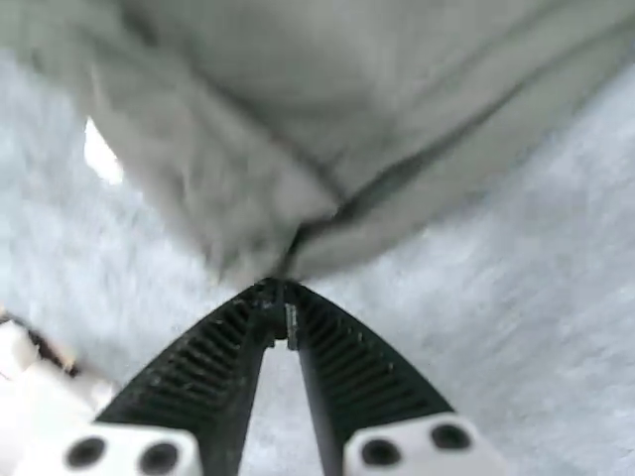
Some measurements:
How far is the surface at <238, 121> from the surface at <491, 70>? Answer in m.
around 0.079 m
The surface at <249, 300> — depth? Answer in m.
around 0.121 m
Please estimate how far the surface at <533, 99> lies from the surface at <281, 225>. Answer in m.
around 0.092 m
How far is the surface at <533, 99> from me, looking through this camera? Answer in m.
around 0.130 m
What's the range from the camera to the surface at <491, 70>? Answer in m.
around 0.128 m
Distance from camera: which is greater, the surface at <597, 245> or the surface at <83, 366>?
the surface at <83, 366>
